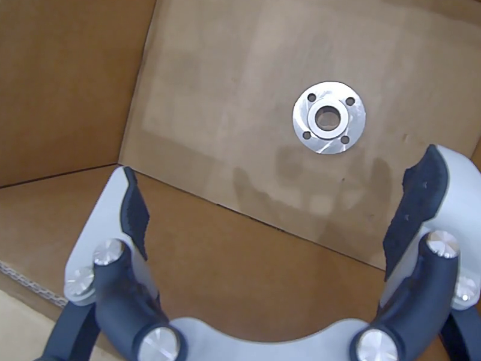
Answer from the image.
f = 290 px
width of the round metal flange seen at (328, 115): 6 cm
